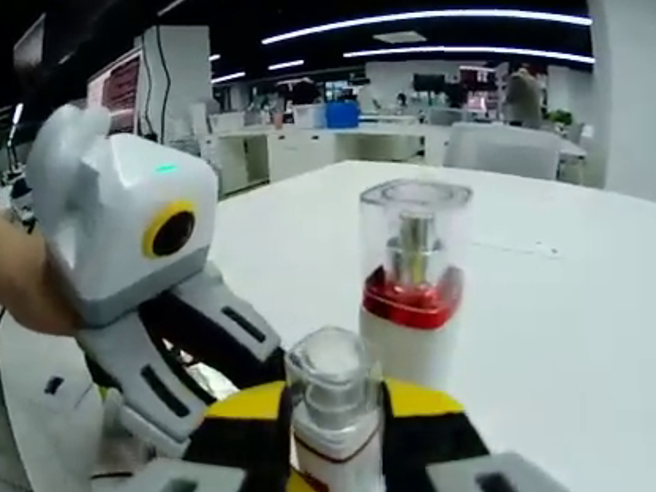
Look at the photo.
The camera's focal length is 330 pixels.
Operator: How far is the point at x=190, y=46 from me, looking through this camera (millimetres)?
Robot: 3925 mm
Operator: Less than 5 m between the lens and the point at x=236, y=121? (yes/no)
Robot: Yes
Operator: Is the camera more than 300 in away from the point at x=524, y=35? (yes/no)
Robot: No
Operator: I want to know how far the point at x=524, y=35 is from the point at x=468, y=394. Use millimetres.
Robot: 5928 mm
